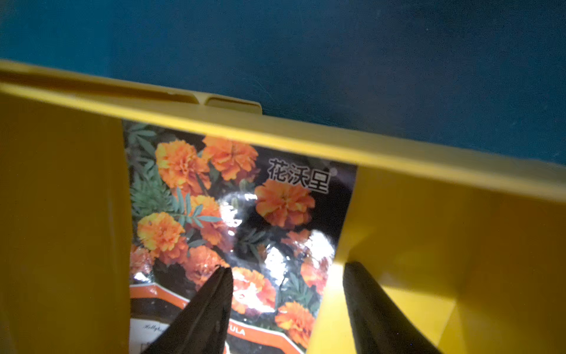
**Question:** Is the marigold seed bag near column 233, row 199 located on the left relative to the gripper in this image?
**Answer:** yes

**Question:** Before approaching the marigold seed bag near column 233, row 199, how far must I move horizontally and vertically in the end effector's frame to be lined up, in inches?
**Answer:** It's 1.2 inches left and 1.1 inches up in the gripper's frame.

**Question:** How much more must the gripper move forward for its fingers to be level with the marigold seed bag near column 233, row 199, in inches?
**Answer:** 1.0 inches in the pointing direction.

